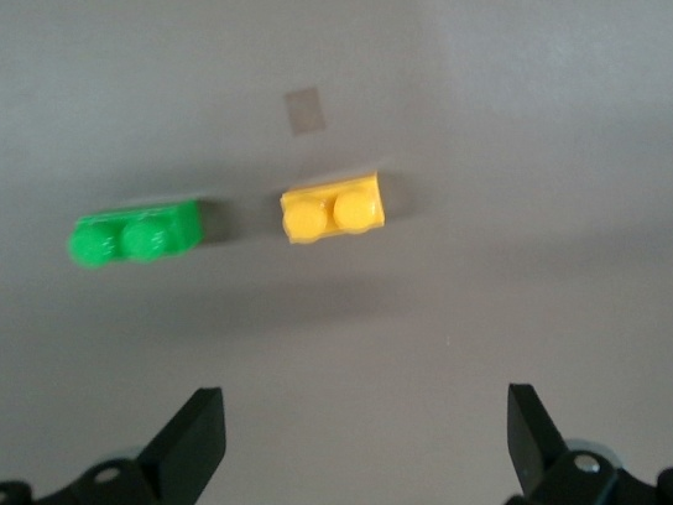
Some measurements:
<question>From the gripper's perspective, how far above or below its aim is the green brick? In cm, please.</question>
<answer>3.8 centimeters up</answer>
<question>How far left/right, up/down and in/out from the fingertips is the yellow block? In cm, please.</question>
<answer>2.4 centimeters left, 5.4 centimeters up, 13.6 centimeters forward</answer>
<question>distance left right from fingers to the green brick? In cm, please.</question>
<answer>14.5 centimeters left</answer>
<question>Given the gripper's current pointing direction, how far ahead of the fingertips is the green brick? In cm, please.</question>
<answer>approximately 13.7 centimeters</answer>
